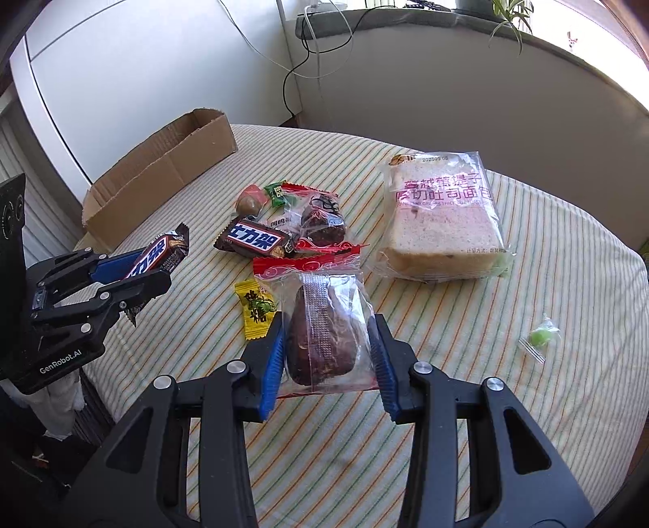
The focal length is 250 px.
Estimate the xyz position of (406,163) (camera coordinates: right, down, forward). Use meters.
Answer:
(0.068, -0.079, 0.195)

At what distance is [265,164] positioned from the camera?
11.59 inches

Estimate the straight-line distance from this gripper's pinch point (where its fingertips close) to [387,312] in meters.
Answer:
0.05

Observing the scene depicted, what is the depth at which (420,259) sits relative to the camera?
151 mm

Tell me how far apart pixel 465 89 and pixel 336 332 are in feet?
1.87

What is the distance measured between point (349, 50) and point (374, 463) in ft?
2.32

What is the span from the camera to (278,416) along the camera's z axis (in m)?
0.13

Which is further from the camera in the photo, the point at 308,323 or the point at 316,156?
the point at 316,156

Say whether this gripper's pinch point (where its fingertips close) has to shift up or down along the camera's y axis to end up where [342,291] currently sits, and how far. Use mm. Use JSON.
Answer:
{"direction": "up", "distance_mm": 22}

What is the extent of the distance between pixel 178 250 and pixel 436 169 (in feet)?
0.66

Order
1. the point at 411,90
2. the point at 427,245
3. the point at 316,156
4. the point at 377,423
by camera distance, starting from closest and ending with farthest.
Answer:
the point at 377,423 < the point at 427,245 < the point at 316,156 < the point at 411,90

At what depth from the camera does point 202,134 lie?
27.8 centimetres

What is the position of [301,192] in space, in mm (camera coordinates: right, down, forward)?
(-21, -54, 205)

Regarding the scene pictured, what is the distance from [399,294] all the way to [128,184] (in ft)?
1.06

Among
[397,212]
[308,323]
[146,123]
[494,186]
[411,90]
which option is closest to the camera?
[308,323]

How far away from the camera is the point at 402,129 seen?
553 mm

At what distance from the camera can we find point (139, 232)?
26.5 cm

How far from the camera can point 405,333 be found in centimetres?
14.9

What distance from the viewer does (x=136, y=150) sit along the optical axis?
33.0cm

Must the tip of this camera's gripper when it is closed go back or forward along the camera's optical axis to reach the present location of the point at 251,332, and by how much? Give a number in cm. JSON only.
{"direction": "forward", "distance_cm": 3.2}

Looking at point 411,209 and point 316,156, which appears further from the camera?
point 316,156

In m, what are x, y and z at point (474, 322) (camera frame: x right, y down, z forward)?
(0.100, 0.044, 0.143)

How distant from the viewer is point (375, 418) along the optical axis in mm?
120

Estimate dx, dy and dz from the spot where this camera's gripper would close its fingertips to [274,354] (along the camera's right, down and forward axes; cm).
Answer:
(-2.0, 0.0, -4.3)

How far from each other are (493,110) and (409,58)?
21.8 cm

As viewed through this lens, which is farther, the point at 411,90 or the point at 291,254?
the point at 411,90

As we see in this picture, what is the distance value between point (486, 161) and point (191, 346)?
65.6 centimetres
